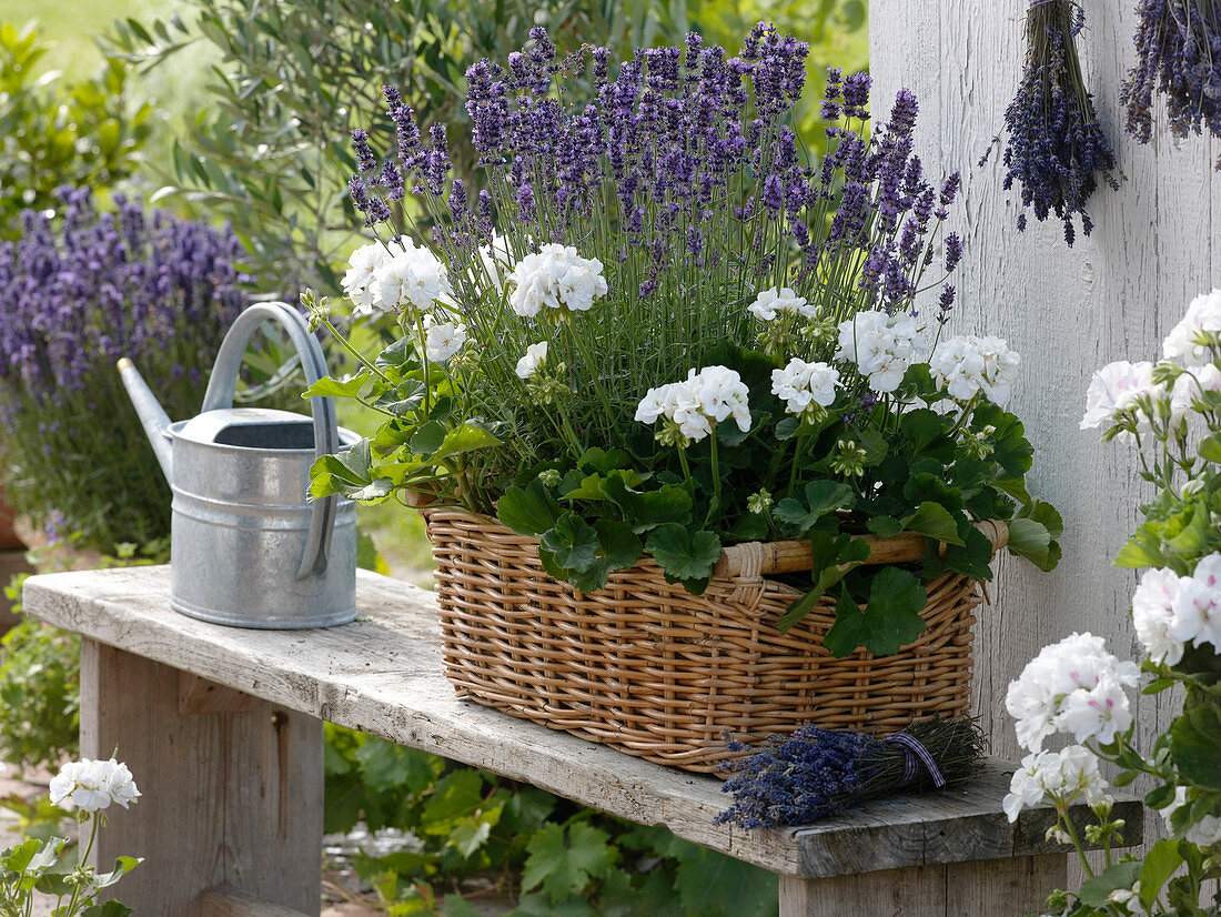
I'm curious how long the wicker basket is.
1.5 ft
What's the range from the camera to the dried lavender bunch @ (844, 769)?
5.2 ft
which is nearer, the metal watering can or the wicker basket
the wicker basket
